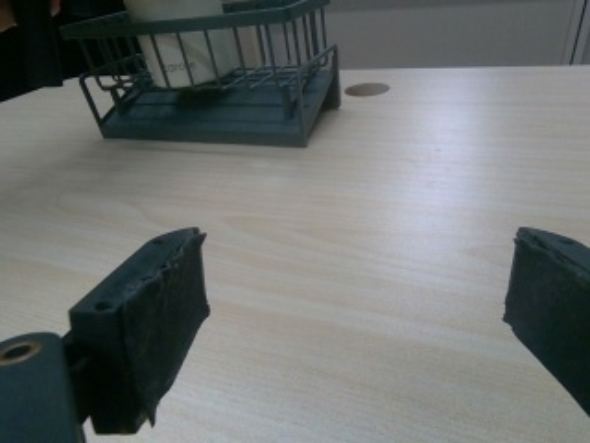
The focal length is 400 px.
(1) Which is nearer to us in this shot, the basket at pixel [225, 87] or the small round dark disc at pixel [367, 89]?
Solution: The basket
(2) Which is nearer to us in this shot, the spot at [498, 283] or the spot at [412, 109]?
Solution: The spot at [498, 283]
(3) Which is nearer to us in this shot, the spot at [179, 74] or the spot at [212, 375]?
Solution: The spot at [212, 375]
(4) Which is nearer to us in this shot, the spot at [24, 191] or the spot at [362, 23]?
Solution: The spot at [24, 191]
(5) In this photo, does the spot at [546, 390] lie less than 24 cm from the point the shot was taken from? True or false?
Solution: True
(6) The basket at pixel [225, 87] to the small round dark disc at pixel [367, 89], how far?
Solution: 16.3 cm
